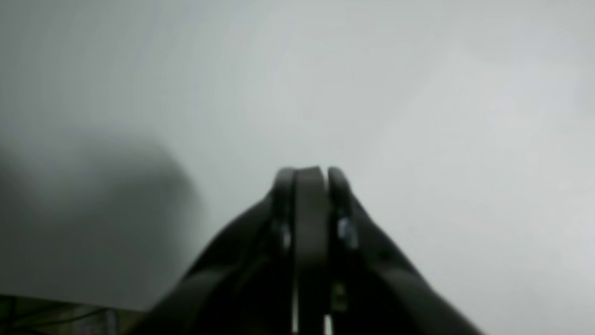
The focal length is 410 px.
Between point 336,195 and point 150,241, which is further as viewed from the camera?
point 150,241

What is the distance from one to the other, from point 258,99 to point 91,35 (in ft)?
0.356

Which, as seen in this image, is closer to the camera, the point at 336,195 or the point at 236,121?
the point at 336,195

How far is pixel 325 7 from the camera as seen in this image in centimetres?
20.4

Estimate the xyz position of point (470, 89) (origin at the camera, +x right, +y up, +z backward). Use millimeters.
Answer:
(77, 34, -184)

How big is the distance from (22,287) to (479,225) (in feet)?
0.825

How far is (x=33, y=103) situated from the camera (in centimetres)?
24.5

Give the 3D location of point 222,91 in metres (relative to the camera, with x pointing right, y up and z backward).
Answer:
(-0.038, 0.038, -0.214)

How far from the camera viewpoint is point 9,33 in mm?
255

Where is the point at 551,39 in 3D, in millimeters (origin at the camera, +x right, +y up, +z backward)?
(109, 55, -178)

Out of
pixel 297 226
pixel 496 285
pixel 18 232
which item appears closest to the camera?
pixel 297 226

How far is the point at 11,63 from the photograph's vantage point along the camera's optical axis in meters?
0.251

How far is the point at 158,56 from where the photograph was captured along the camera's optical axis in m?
0.226

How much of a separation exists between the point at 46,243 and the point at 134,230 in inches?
2.30

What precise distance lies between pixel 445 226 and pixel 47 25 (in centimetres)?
24.7

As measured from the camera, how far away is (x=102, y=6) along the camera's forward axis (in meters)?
0.239

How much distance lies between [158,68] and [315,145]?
9.6 cm

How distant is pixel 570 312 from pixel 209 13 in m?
0.221

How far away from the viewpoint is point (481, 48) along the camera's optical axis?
7.26 inches

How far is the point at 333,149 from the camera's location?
19.7 cm

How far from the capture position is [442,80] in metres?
0.187

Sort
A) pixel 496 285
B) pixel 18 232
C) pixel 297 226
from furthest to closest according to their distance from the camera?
1. pixel 18 232
2. pixel 496 285
3. pixel 297 226
